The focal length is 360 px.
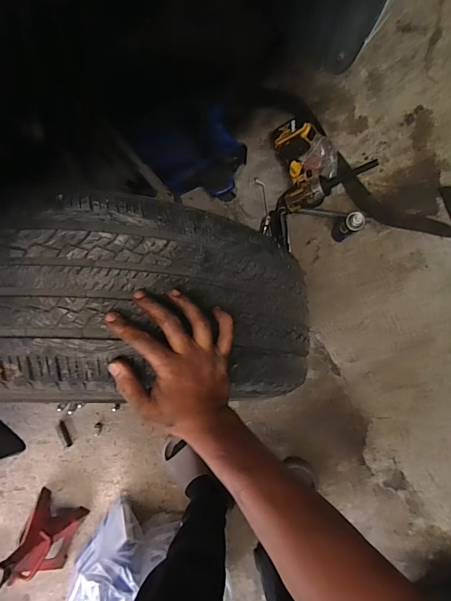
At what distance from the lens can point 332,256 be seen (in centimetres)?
112.0

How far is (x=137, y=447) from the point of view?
3.534 feet

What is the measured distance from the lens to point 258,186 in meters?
1.141

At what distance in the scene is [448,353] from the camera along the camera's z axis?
3.621 feet

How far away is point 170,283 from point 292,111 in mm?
968

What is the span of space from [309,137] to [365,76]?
12.85 inches

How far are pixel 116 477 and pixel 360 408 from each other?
2.522ft

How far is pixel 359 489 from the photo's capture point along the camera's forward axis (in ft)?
3.508

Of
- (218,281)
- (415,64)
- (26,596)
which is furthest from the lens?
(415,64)

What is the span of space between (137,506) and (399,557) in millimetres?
788

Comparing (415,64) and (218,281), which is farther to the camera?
(415,64)

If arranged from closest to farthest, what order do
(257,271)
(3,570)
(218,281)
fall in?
(218,281) < (257,271) < (3,570)

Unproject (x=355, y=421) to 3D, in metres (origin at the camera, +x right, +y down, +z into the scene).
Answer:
(0.397, 0.370, 1.098)

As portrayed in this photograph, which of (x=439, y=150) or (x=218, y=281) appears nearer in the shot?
(x=218, y=281)

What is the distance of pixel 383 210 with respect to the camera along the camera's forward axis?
1155 mm

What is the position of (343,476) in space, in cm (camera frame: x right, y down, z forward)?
(35.4, 53.4, 107.5)

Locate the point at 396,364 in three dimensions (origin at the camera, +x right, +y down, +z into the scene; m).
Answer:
(0.519, 0.195, 1.105)

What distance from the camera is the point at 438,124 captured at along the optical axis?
1144mm

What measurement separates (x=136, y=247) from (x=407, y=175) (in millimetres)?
1039

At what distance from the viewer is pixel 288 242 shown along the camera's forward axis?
43.58 inches

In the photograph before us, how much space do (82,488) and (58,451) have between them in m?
0.133

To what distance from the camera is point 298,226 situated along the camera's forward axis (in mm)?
1136

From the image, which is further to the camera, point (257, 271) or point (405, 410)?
point (405, 410)
